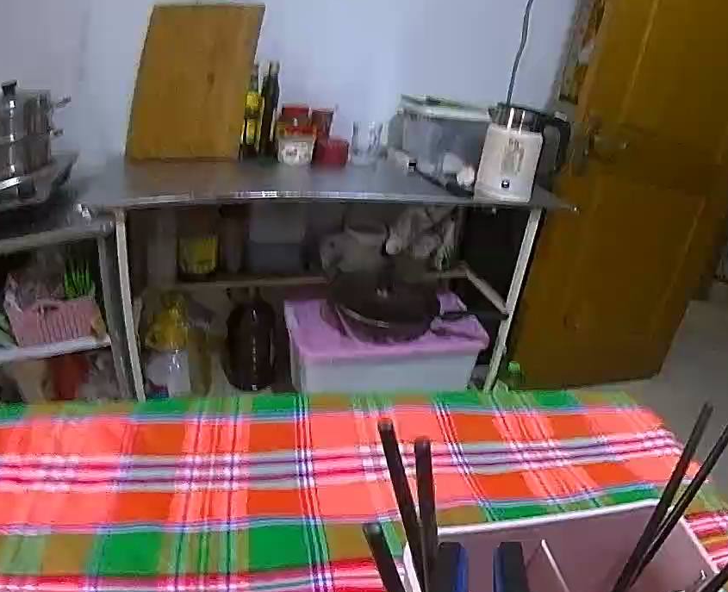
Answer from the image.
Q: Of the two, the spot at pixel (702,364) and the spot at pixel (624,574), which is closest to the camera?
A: The spot at pixel (624,574)
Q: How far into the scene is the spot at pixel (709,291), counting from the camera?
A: 3.01 m
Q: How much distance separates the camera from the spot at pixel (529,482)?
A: 0.43 m
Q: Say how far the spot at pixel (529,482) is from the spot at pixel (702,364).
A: 2.31 m
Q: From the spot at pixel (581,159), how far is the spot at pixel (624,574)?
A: 1.42 m
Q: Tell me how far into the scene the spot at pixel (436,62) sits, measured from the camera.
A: 1.53 m
